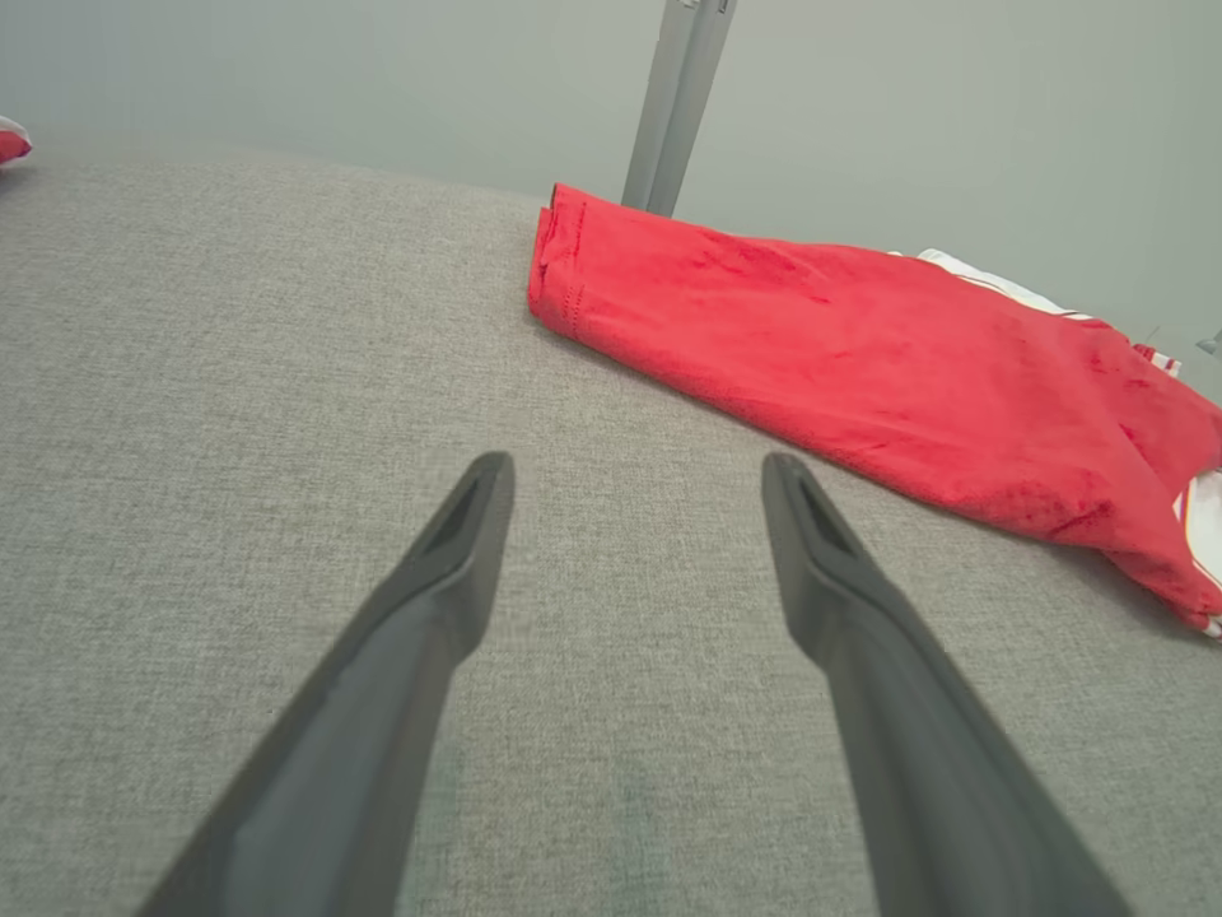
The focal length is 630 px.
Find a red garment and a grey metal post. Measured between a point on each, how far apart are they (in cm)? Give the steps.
Red garment: at (994, 405), depth ≈ 27.6 cm
Grey metal post: at (672, 154), depth ≈ 68.4 cm
Difference across the image ≈ 31.7 cm
Depth difference = 68.4 - 27.6 = 40.8 cm
Straight-line distance = sqrt(difference across the image^2 + depth difference^2) = sqrt(31.7^2 + 40.8^2) = 51.7 cm
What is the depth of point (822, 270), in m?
0.328
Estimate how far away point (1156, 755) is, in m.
0.194
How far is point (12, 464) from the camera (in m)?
0.170
